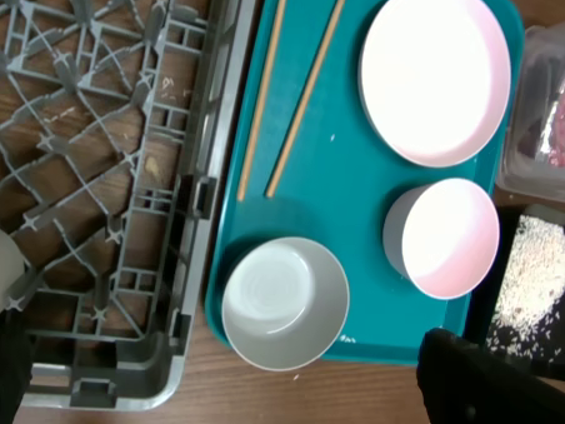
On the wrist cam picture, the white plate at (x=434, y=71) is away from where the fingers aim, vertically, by 0.006 metres up.
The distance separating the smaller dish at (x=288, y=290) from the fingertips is 0.317 metres.
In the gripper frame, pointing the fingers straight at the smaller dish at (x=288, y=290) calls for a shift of 0.061 metres right and 0.185 metres down.
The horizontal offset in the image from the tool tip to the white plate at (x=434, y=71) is 0.219 metres right.
